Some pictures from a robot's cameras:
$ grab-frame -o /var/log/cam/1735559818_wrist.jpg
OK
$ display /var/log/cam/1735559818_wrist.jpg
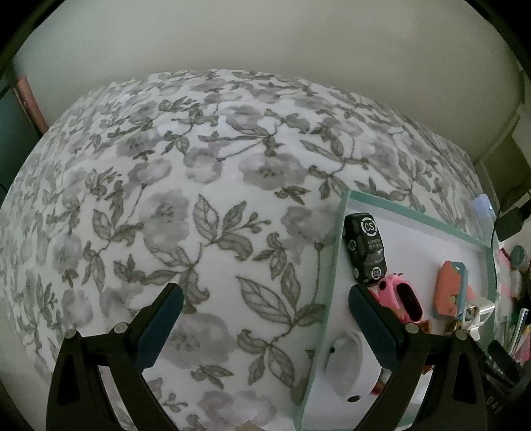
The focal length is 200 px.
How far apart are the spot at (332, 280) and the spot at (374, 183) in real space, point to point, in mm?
Approximately 145 millimeters.
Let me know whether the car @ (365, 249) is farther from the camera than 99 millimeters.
Yes.
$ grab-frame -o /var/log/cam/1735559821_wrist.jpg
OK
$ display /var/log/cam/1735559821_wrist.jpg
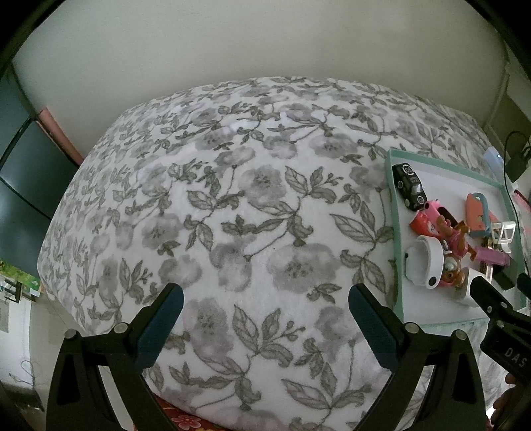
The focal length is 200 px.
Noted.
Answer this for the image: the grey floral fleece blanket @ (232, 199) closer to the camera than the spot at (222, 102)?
Yes.
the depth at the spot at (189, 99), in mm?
Approximately 457 millimeters.
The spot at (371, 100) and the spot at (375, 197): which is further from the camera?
The spot at (371, 100).
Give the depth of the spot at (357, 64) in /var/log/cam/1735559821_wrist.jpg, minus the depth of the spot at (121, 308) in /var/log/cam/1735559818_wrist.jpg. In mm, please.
204 millimeters.
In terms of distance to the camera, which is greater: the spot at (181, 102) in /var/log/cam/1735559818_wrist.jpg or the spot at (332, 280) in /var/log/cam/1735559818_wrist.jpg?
The spot at (181, 102) in /var/log/cam/1735559818_wrist.jpg.
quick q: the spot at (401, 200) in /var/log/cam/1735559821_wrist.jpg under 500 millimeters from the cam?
Yes.
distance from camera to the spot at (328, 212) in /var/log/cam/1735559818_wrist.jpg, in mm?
Approximately 206 millimeters.
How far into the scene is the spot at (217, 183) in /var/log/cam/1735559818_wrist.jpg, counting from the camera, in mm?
Approximately 215 millimeters.
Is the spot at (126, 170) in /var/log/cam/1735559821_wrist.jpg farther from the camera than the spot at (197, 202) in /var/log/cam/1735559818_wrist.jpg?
Yes.
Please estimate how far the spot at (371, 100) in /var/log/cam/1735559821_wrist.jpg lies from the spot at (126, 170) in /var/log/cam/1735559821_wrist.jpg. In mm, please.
Approximately 554 millimeters.
